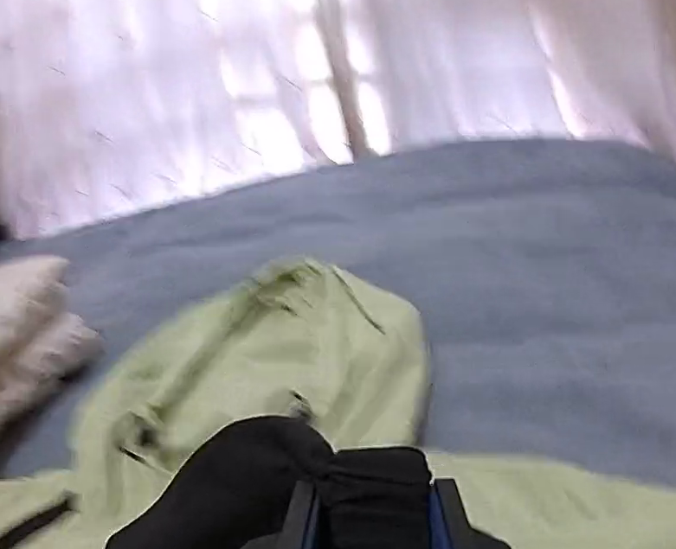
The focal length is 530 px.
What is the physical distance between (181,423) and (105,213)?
1025 mm

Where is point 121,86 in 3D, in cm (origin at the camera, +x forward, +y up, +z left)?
(109.4, 44.1, 49.2)

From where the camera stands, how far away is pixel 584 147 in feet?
2.721

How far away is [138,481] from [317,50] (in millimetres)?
970

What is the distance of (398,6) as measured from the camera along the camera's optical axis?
982mm

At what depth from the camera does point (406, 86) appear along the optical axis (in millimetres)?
1056

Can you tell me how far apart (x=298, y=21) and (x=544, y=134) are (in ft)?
1.844

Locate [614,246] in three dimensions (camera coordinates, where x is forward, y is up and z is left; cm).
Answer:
(47.0, 3.4, -26.7)

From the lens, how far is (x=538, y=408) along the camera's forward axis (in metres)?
0.295

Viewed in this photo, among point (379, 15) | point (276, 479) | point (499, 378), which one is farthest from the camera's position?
point (379, 15)

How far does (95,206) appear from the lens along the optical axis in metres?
1.209

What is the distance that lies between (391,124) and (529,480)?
0.958 metres

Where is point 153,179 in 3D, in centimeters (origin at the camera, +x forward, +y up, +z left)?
(118.3, 23.1, 42.9)

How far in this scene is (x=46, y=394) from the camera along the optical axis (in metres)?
0.421

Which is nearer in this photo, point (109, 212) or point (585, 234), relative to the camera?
point (585, 234)

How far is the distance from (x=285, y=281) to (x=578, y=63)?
32.10 inches

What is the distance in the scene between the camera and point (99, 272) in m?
0.749

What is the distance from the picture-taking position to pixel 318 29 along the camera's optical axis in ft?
3.392

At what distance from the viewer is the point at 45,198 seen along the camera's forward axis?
120.0 centimetres

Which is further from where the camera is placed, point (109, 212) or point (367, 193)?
point (109, 212)

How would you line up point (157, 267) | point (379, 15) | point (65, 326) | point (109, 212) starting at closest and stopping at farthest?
1. point (65, 326)
2. point (157, 267)
3. point (379, 15)
4. point (109, 212)

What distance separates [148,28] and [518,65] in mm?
786

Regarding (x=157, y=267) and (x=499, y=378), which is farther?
(x=157, y=267)
